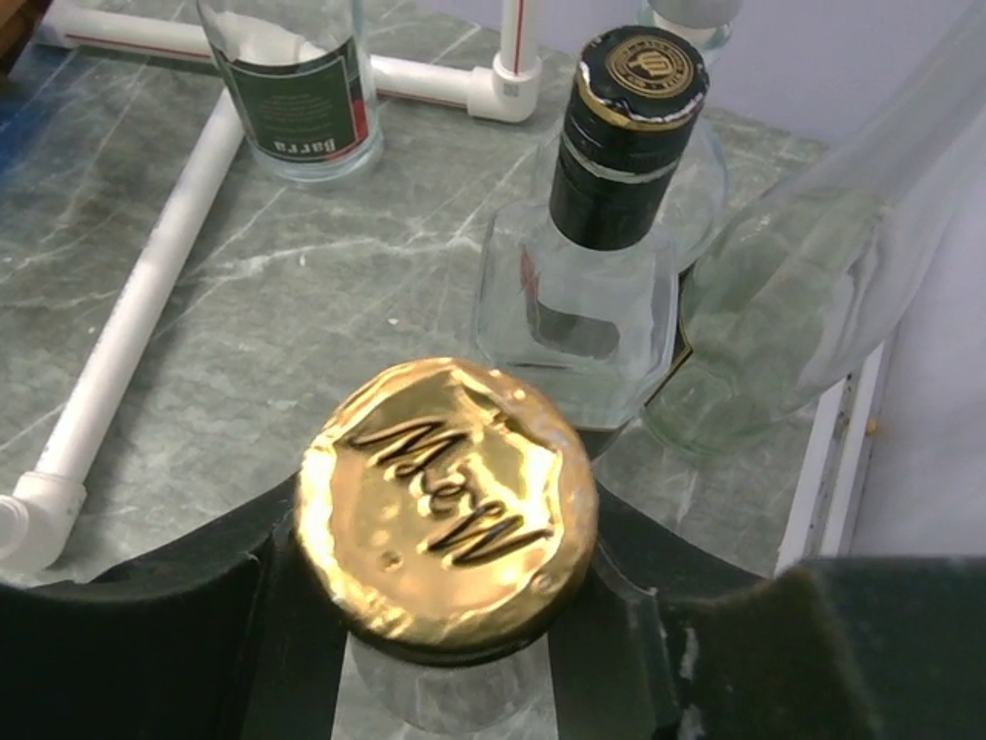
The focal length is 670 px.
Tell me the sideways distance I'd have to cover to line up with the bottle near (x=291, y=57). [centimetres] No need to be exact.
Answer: Left 10 centimetres
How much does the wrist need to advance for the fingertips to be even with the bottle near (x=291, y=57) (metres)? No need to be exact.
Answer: About 0.29 metres
